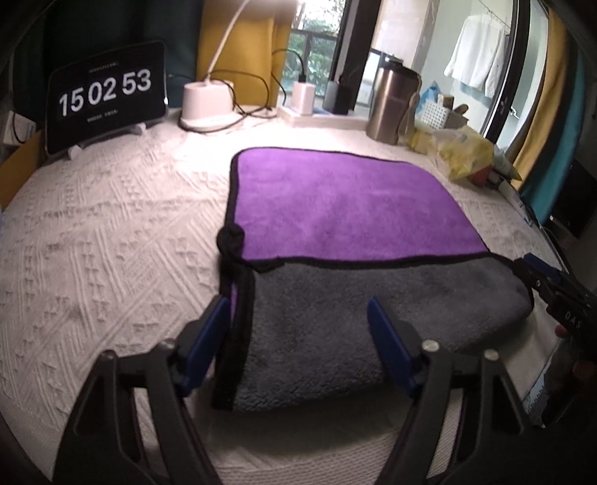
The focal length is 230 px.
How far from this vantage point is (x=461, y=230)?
225 millimetres

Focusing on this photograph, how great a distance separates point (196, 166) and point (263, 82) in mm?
255

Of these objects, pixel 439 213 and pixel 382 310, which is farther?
pixel 439 213

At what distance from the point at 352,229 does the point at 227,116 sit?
1.027 ft

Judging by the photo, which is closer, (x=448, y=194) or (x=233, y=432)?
(x=233, y=432)

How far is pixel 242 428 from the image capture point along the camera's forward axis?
0.271 feet

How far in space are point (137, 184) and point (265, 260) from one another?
0.17 m

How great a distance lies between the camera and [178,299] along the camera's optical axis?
4.96 inches

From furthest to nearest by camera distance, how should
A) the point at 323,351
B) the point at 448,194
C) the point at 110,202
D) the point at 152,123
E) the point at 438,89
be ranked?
the point at 438,89, the point at 152,123, the point at 448,194, the point at 110,202, the point at 323,351

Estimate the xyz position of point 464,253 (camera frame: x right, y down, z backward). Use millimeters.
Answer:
(178, 12, -196)

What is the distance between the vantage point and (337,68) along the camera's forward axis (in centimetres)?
47.8

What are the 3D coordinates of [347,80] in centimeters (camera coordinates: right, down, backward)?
(13.4, -42.5, -48.2)

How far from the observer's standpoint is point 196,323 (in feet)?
0.28

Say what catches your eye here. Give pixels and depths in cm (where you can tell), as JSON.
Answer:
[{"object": "towel", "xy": [336, 269], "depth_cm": 15.3}, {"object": "tablet clock", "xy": [106, 93]}]

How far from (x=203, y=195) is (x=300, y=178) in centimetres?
10.2

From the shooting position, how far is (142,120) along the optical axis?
11.32 inches

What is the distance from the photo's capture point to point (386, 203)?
23.0cm

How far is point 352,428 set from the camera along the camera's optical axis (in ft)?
0.29
